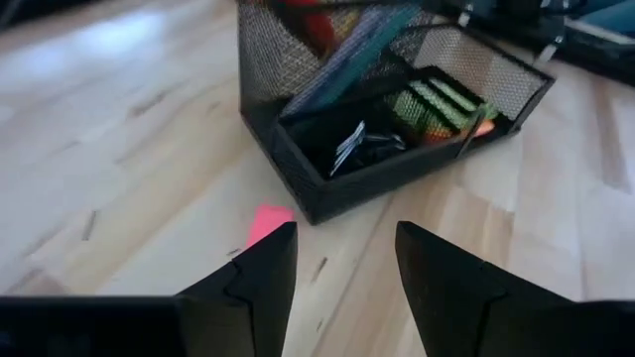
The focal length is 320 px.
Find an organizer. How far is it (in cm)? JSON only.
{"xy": [435, 64], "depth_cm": 32.2}
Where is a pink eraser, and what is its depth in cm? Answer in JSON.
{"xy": [274, 216], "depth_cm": 18.3}
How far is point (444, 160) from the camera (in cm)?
22.3
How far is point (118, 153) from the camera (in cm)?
19.6
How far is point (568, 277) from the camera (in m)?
0.191
